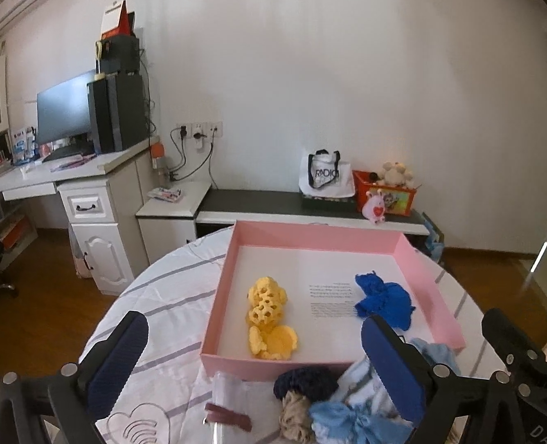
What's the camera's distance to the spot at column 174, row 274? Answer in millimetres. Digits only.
321
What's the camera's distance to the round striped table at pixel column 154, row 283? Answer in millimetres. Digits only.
302
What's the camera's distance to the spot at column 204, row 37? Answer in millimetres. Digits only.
1113
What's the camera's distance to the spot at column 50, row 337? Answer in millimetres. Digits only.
893
